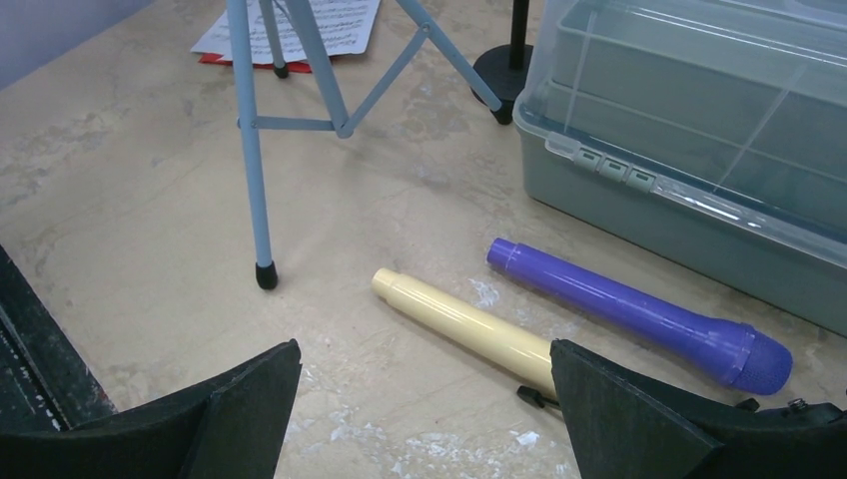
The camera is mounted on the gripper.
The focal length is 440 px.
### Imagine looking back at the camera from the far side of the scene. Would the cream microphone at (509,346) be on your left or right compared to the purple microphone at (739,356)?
Right

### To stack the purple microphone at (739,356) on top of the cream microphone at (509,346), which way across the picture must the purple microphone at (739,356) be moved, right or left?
Left

